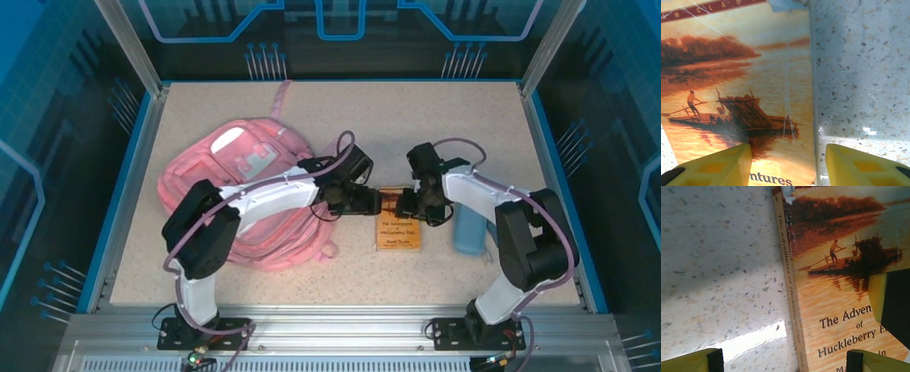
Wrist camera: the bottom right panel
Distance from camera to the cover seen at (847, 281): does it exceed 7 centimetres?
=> yep
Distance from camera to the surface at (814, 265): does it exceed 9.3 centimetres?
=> yep
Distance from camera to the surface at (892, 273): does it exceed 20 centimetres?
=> nope
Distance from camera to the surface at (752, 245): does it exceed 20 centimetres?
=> nope
